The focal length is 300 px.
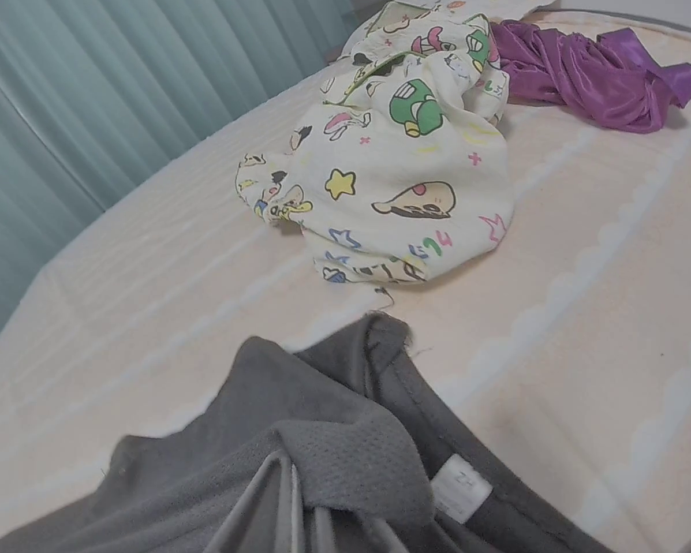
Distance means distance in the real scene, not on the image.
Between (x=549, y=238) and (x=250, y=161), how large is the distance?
1.053 feet

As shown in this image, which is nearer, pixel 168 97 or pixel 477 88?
pixel 477 88

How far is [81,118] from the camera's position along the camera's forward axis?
37.05 inches

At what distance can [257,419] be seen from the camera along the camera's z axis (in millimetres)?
137

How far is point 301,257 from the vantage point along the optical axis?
0.789 ft

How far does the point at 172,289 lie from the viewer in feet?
0.935

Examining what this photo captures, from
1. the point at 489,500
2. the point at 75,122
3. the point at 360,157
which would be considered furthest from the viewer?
the point at 75,122

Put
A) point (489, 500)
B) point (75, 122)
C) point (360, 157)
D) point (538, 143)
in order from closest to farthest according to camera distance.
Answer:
point (489, 500) < point (360, 157) < point (538, 143) < point (75, 122)

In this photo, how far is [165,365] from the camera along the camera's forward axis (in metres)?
0.206

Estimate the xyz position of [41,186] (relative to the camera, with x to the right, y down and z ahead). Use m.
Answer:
(-1.454, -0.477, 0.978)

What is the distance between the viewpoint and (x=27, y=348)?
0.365 metres

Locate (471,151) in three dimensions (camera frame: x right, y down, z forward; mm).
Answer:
(78, -75, 173)

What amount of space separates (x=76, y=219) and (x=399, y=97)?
5.589ft

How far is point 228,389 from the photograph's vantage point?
0.157 metres

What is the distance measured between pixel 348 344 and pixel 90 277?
57.1 centimetres

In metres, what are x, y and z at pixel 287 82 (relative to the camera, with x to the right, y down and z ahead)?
(-0.259, -0.970, 1.330)

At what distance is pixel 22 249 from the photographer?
41.52 inches

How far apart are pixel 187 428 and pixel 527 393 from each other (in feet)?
0.599

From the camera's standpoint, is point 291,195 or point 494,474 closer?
point 494,474

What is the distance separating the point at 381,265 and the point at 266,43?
5.070ft

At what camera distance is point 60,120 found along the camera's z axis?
89.0cm

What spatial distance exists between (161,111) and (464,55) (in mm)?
1429

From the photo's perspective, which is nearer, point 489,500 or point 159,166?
point 489,500
